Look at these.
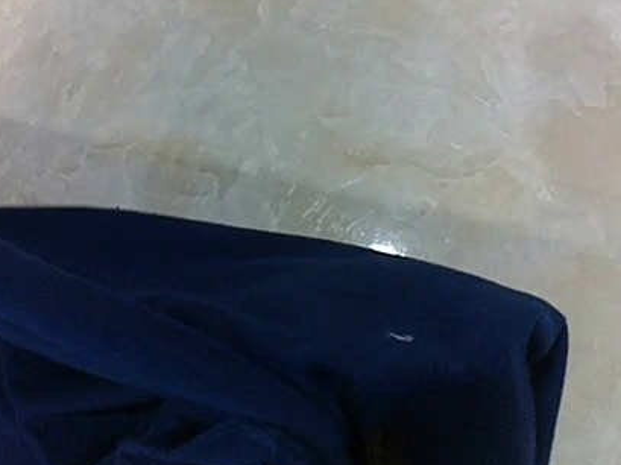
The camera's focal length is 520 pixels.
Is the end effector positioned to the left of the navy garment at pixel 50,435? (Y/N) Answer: N
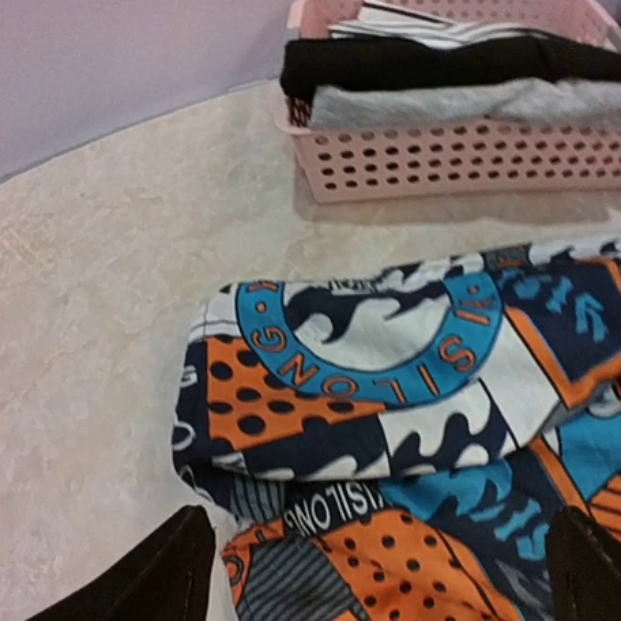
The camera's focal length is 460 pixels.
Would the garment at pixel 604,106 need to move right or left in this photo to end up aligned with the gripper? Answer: Left
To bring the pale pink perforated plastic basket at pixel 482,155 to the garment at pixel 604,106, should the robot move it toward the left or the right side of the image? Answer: Right
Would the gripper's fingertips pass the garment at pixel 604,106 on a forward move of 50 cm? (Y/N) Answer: Y
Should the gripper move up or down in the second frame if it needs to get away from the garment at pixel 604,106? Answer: Down
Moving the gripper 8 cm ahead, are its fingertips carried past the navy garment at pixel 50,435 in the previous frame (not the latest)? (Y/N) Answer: Y
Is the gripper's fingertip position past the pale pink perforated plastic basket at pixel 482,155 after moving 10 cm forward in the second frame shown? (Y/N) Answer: N
